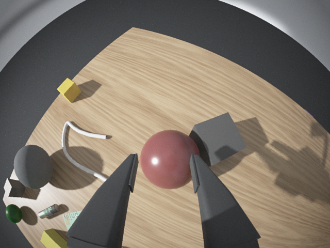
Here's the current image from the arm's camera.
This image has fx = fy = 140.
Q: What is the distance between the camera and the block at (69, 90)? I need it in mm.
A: 223 millimeters.
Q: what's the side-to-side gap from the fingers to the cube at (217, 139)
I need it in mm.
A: Right 64 millimeters.
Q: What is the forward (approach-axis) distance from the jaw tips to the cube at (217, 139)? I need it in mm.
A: 56 millimeters.
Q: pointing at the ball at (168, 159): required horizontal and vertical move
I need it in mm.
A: Right 4 millimeters, down 24 millimeters.
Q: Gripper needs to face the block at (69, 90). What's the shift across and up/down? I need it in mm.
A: Left 179 millimeters, up 13 millimeters.
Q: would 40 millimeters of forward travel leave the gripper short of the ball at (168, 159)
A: Nope.
